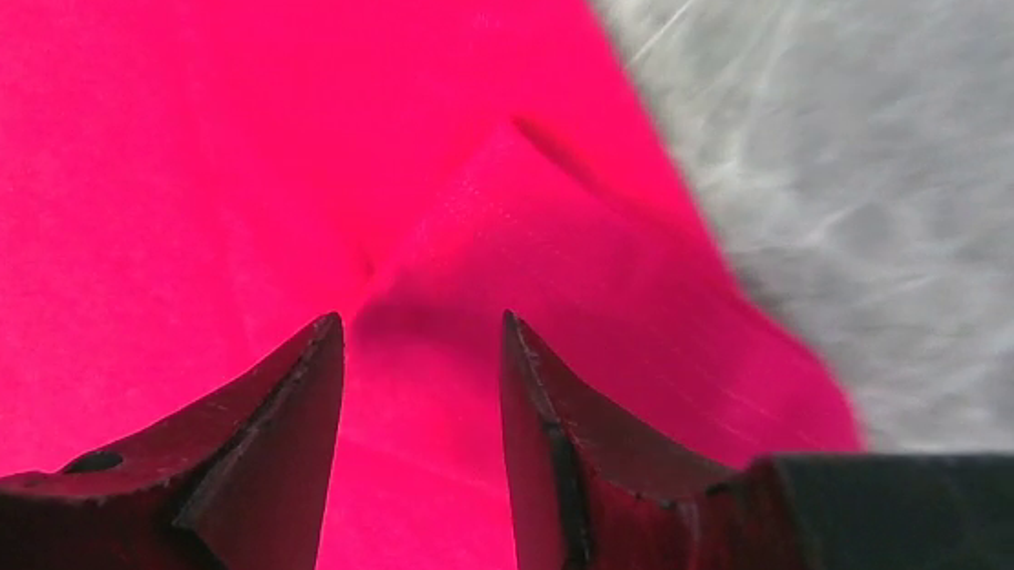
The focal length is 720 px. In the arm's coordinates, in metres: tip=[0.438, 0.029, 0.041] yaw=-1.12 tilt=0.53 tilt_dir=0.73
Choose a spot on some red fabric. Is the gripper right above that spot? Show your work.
Red fabric: at (207, 77)
Where the gripper would land: (437, 289)
Error right in the image: about -0.052 m
Error up in the image: about 0.048 m
Image right, in the arm's axes = (cos(yaw), sin(yaw)) = (cos(-1.12), sin(-1.12)) = (0.436, -0.900)
Image up, in the arm's axes = (-sin(yaw), cos(yaw)) = (0.900, 0.436)
Move = error right * image right + error up * image up = -0.052 * (0.436, -0.900) + 0.048 * (0.900, 0.436) = (0.021, 0.068) m
Goal = tip + move = (0.438, 0.029) + (0.021, 0.068) = (0.459, 0.097) m
Distance to move = sqrt(0.021^2 + 0.068^2) = 0.071 m
Lined up (within 0.02 m)? 0.071 >= 0.02, so no
